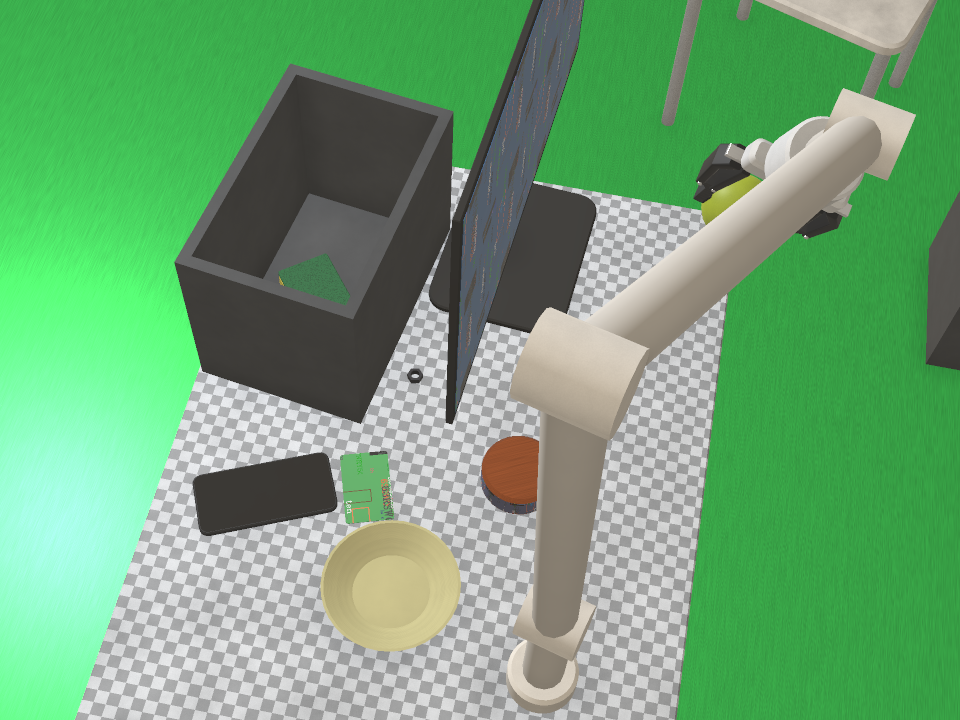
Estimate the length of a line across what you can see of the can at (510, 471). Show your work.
Real size ≈ 8.6 cm
Opposite edges: (510, 437), (510, 513)
Size in pixels = 513 − 437 = 76 px
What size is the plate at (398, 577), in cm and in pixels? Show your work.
Real size ≈ 14.7 cm
Opposite edges: (342, 634), (438, 538)
Size in pixels = √((438 − 342)² + (634 − 538)²) = 136 px
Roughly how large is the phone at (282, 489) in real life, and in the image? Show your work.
Real size ≈ 15.1 cm
Opposite edges: (196, 506), (332, 480)
Size in pixels = √((332 − 196)² + (506 − 480)²) = 138 px
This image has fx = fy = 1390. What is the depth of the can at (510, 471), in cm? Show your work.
Depth = focal length × real size ÷ size in pixels = 1390 × 8.6 ÷ 76 = 157.3 cm
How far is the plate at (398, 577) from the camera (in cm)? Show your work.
Depth = focal length × real size ÷ size in pixels = 1390 × 14.7 ÷ 136 = 150.2 cm
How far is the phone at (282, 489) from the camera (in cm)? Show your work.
Depth = focal length × real size ÷ size in pixels = 1390 × 15.1 ÷ 138 = 152.1 cm
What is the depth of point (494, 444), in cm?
155.7
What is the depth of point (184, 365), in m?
2.664
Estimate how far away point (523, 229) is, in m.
1.744
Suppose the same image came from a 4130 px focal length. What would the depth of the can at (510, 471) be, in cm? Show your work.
Depth = focal length × real size ÷ size in pixels = 4130 × 8.6 ÷ 76 = 467.3 cm
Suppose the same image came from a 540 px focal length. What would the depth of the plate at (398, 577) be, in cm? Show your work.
Depth = focal length × real size ÷ size in pixels = 540 × 14.7 ÷ 136 = 58.4 cm
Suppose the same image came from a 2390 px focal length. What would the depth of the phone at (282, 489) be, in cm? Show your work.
Depth = focal length × real size ÷ size in pixels = 2390 × 15.1 ÷ 138 = 261.5 cm
